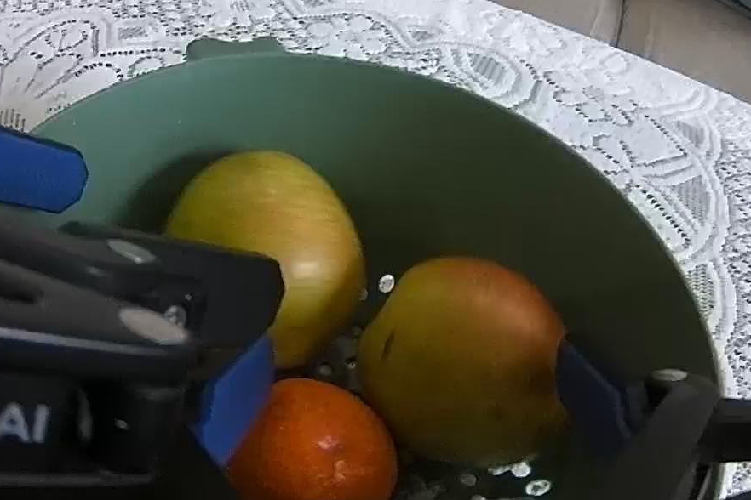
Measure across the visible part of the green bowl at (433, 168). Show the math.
Actual size ≈ 7.2 cm
Edge pixels: (369, 283), (428, 78)
Size in pixels = √((428 − 369)² + (283 − 78)²) = 213 px
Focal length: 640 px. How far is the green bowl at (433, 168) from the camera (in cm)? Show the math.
Depth = focal length × actual size / size in pixels = 640 × 7.2 / 213 = 21.6 cm
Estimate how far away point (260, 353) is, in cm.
12.0
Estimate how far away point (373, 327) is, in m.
0.156
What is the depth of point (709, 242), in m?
0.302
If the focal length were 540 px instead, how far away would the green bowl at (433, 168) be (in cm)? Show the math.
Depth = focal length × actual size / size in pixels = 540 × 7.2 / 213 = 18.3 cm
